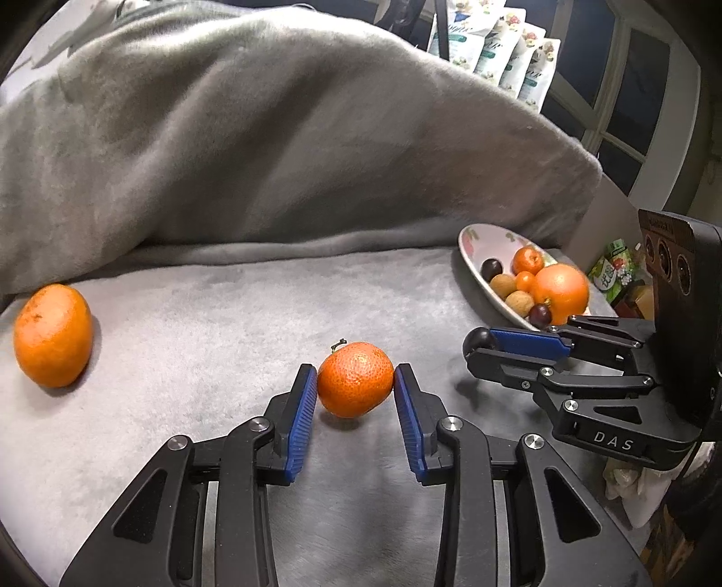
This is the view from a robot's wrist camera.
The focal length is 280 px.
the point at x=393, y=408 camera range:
0.16 m.
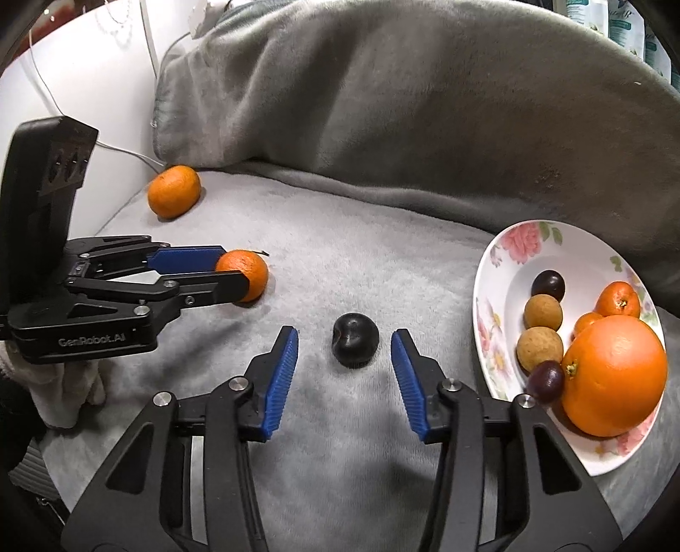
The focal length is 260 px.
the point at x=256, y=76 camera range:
0.19 m.
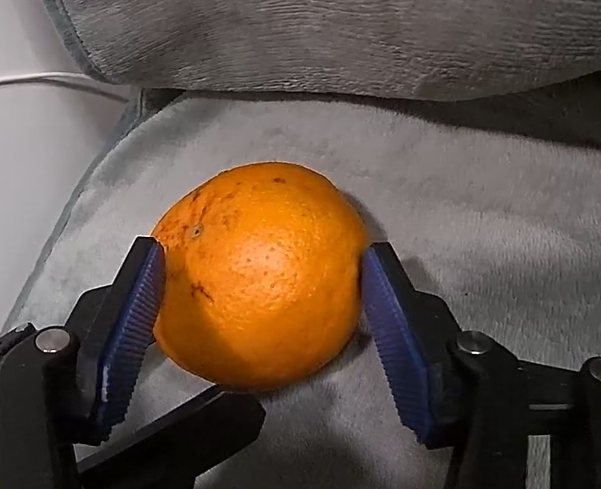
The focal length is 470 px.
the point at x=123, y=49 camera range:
0.17 m.
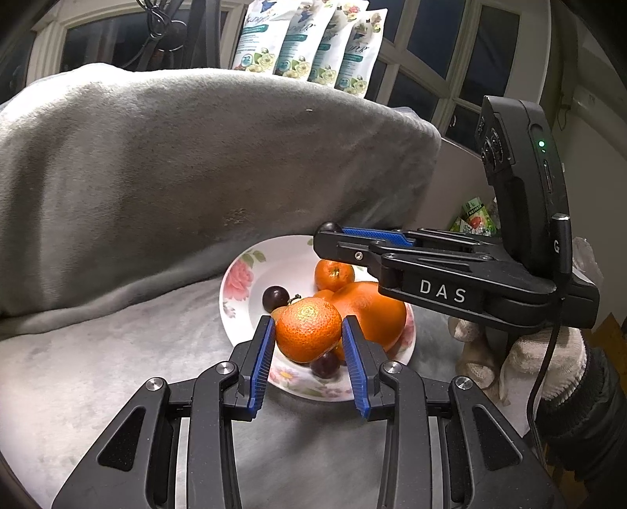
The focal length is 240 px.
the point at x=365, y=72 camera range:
0.34 m.
